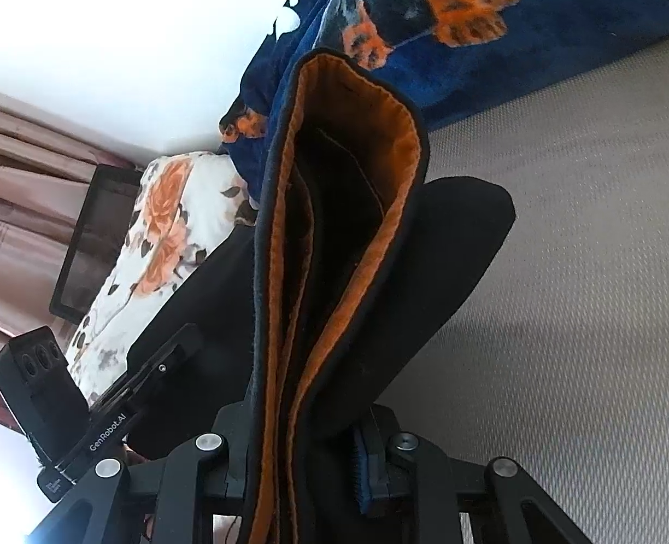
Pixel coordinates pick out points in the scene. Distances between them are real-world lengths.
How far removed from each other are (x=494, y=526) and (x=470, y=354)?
4.46 inches

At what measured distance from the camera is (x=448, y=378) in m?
0.164

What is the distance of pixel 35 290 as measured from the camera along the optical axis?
2.373 feet

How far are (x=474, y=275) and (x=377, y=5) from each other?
22.4 cm

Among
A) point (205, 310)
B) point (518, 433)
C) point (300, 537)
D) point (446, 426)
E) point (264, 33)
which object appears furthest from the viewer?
point (264, 33)

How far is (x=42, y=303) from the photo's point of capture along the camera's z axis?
729 mm

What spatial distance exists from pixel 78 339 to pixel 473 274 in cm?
73.9

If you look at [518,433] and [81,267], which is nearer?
[518,433]

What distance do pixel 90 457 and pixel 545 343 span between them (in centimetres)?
27.3

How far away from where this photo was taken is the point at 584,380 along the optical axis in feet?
0.346

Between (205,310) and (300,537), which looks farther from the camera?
(205,310)

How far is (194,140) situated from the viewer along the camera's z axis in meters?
0.734

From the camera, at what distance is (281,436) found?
0.076 m

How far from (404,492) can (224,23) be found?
0.592 m

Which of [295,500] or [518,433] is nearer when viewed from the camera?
[295,500]

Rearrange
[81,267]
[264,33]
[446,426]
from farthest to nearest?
[81,267] > [264,33] > [446,426]

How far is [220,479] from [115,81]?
0.816 m

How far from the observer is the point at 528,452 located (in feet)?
0.364

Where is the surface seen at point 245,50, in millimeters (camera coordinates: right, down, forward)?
(-138, -375, 458)

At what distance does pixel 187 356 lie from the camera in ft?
0.704

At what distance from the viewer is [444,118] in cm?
24.3

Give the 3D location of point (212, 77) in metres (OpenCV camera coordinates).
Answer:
(-0.219, -0.373, 0.526)

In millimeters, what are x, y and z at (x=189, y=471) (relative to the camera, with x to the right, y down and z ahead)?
(-32, 46, 62)
